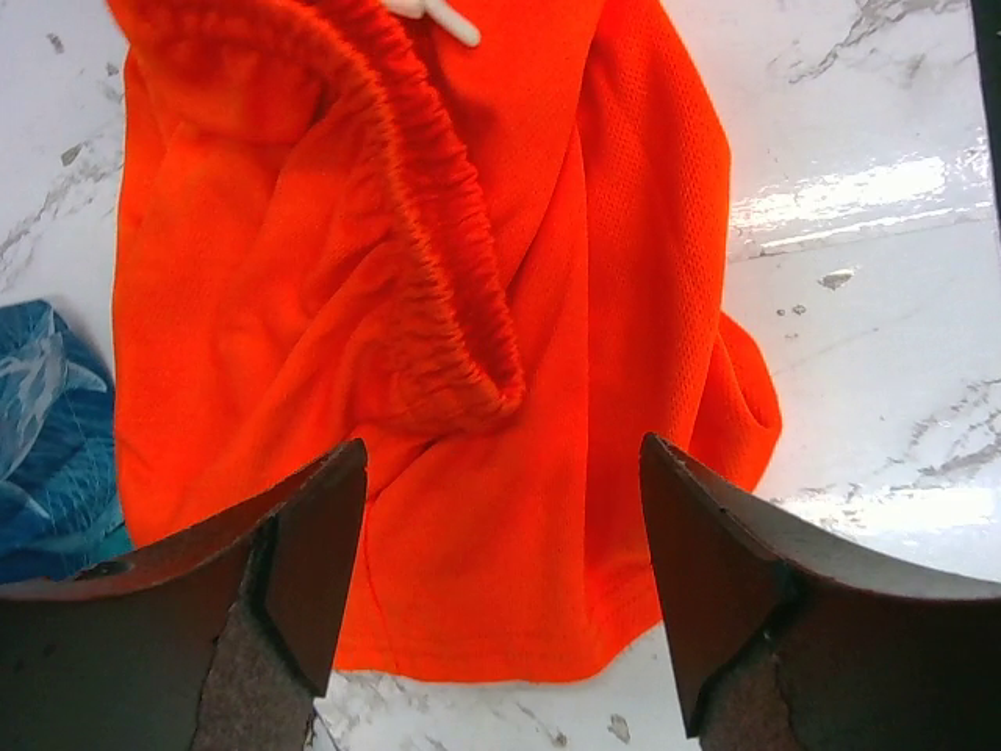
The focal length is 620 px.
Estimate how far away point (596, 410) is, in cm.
20.0
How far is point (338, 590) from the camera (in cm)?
12.6
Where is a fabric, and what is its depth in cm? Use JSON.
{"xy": [415, 243], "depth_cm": 17.7}
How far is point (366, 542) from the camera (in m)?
0.23
